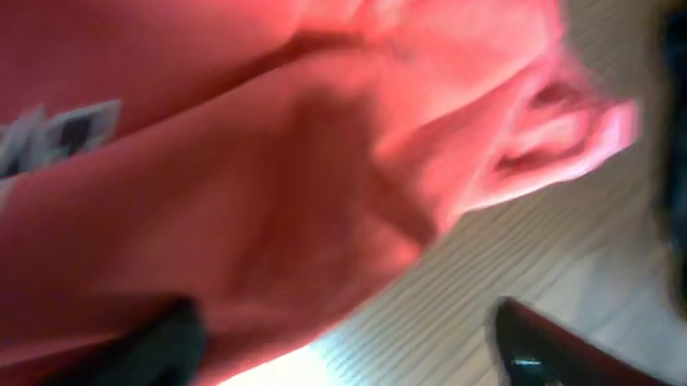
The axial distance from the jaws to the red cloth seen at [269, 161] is 30 millimetres.
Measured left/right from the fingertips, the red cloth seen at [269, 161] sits 23 millimetres to the left.
